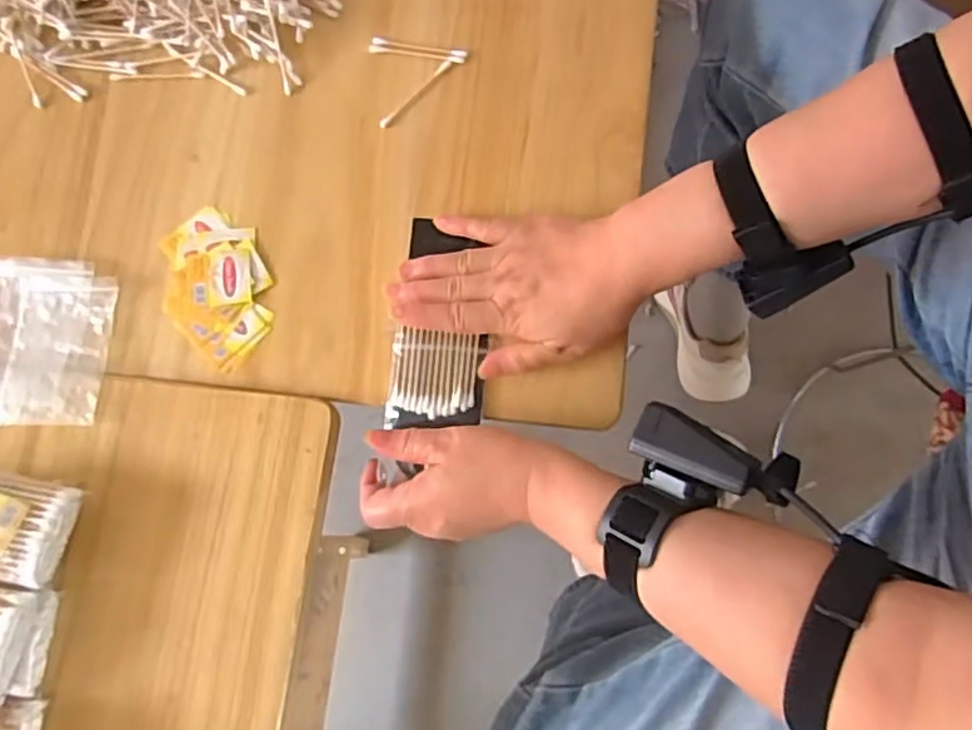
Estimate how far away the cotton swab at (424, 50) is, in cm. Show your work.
Opposite edges: (368, 44), (468, 55)
Real size ≈ 7.5 cm
Size in pixels = sqrt((468 - 368)^2 + (55 - 44)^2) = 101 px
Focal length ≈ 720 px
Depth = focal length * real size / size in pixels = 720 * 7.5 / 101 = 53.5 cm
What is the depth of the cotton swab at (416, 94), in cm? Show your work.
Opposite edges: (381, 128), (451, 62)
Real size ≈ 7.1 cm
Size in pixels = sqrt((451 - 381)^2 + (128 - 62)^2) = 96 px
Depth = focal length * real size / size in pixels = 720 * 7.1 / 96 = 53.2 cm
